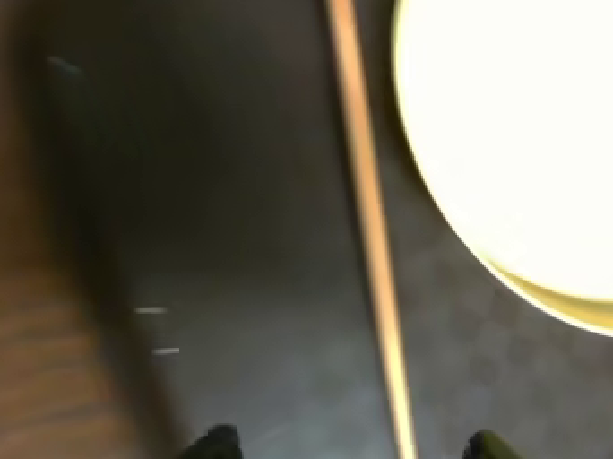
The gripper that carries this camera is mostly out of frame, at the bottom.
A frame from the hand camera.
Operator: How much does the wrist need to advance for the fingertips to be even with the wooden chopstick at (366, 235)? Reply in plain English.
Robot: The wooden chopstick at (366, 235) is 115 millimetres ahead.
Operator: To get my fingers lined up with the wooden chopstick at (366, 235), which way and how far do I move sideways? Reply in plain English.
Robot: 4 millimetres to the right, approximately.
